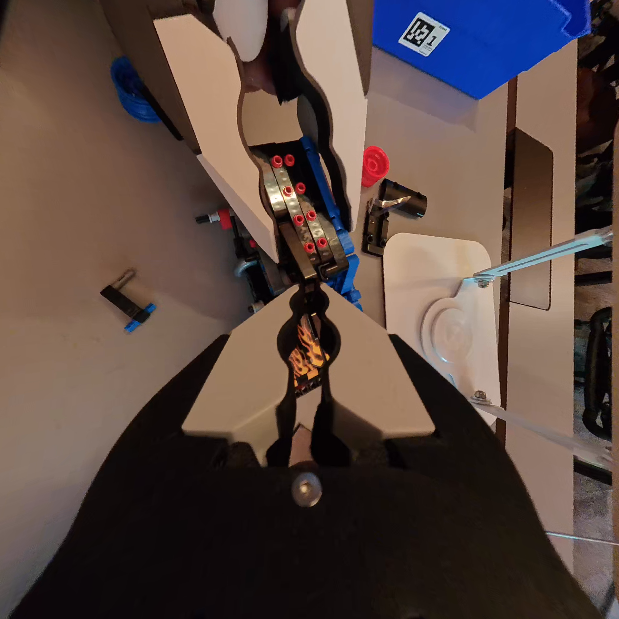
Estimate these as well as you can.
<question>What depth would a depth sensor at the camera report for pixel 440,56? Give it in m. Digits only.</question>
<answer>0.288</answer>
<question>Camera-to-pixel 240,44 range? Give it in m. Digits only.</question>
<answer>0.120</answer>
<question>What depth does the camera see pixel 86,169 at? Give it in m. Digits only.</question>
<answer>0.181</answer>
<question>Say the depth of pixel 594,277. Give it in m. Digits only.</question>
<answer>1.438</answer>
